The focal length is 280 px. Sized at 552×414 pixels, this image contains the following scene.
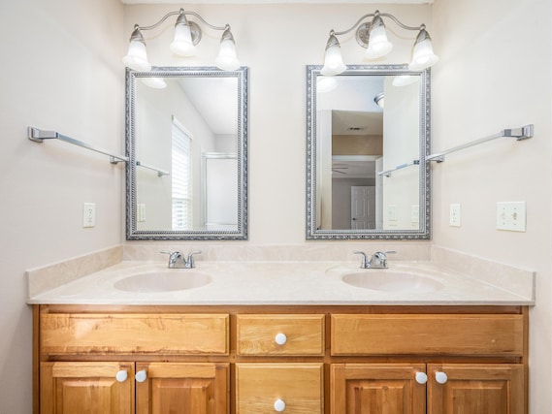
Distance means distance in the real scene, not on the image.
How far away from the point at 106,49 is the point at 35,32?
0.43 meters

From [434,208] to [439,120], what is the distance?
0.46m

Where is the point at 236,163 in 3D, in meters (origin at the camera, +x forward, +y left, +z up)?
(1.48, 0.21, 0.23)

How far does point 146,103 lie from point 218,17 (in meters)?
0.60

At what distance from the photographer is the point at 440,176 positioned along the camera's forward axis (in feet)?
4.64

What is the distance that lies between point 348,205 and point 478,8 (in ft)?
3.26

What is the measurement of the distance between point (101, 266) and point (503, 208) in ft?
5.63

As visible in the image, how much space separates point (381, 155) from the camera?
1492mm

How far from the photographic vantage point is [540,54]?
0.86 m

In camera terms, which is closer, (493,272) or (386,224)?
(493,272)

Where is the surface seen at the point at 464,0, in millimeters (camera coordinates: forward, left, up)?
(1223, -842, 924)

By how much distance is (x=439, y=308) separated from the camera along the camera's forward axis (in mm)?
942

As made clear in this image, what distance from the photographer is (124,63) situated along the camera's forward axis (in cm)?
135

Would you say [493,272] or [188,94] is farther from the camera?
[188,94]

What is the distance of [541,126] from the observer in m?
0.85

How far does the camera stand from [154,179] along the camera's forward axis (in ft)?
4.97

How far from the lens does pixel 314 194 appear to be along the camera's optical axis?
58.0 inches

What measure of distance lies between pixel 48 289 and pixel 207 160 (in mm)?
868

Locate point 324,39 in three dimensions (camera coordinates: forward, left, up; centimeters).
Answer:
(147, -26, 90)

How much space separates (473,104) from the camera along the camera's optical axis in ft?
3.82

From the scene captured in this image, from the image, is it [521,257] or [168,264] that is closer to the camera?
[521,257]
